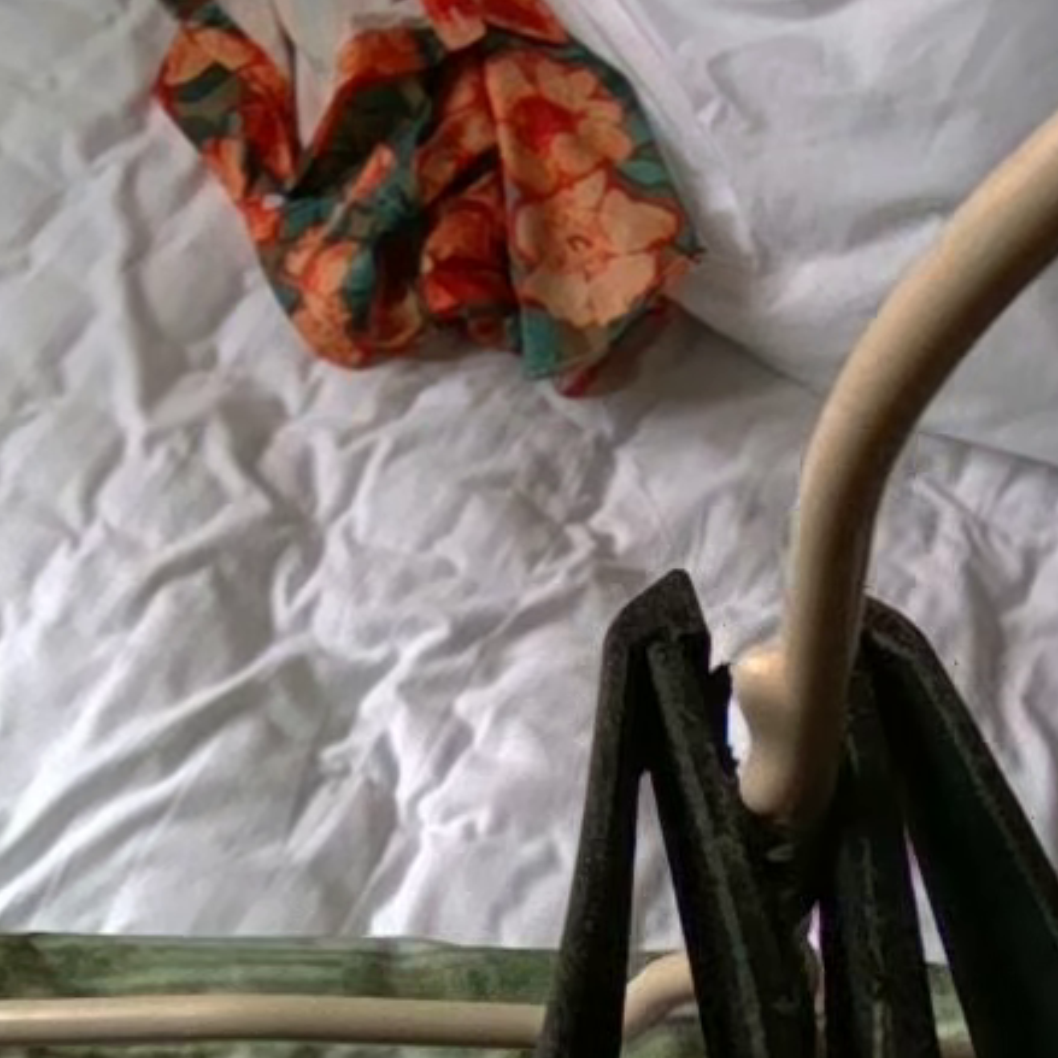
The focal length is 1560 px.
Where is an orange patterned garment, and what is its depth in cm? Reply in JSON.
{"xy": [468, 210], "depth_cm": 86.9}
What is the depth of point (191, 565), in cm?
83.9
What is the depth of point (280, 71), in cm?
97.1
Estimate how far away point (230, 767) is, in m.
0.785
